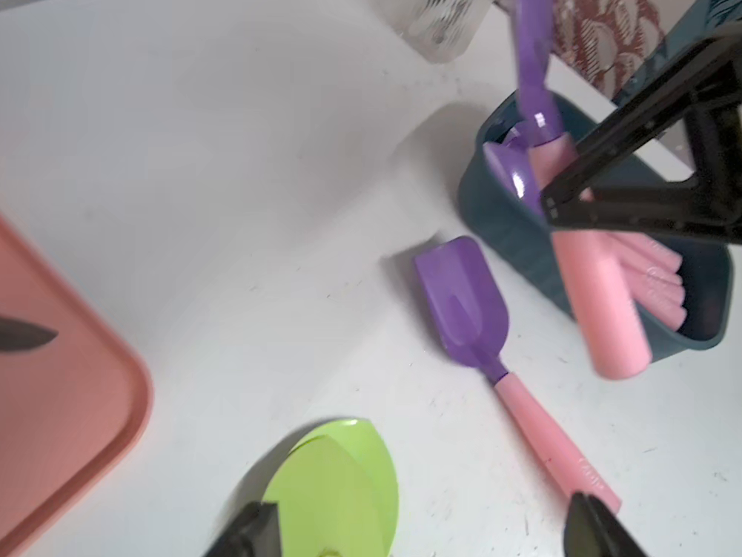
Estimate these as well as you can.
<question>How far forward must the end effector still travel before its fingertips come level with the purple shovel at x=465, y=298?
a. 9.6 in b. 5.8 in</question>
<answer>a.</answer>
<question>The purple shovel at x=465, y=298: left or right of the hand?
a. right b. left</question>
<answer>a.</answer>
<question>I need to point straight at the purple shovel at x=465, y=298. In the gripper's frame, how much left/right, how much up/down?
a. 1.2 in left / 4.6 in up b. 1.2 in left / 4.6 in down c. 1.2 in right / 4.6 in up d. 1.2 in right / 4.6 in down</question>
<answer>d.</answer>
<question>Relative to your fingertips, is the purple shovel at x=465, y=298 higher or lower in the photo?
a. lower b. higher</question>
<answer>b.</answer>
